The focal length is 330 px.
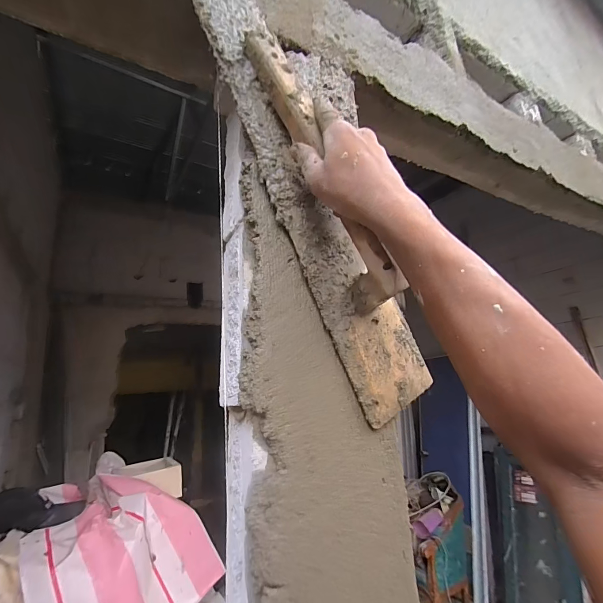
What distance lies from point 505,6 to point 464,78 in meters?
0.522

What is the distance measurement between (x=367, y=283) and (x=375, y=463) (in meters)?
0.191

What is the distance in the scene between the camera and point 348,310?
1.201 feet

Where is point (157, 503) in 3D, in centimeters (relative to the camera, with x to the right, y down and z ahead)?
(-43.8, 61.4, 101.5)

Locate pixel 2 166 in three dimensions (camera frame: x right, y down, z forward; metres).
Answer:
(-1.198, -0.542, 1.339)

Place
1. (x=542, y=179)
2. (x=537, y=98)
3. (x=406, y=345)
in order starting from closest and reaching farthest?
(x=406, y=345), (x=542, y=179), (x=537, y=98)

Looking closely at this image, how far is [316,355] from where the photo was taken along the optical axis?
347 millimetres

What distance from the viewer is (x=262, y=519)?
0.286m

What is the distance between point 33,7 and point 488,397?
624mm

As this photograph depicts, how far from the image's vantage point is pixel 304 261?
359 millimetres

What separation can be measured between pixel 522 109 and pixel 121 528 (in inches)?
63.28

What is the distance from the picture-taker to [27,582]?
0.801 meters

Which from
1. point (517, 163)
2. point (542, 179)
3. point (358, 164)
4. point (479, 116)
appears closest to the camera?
point (358, 164)

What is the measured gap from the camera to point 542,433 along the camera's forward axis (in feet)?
0.744

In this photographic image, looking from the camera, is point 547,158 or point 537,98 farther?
point 537,98

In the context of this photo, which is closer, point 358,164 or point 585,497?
point 585,497

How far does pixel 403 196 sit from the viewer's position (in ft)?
0.933

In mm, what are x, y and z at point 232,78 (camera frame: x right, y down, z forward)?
(-76, -245, 368)

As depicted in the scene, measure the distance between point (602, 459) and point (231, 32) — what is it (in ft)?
1.683

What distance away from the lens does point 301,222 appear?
365 millimetres

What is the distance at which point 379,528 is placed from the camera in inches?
13.08

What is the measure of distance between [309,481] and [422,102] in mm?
638
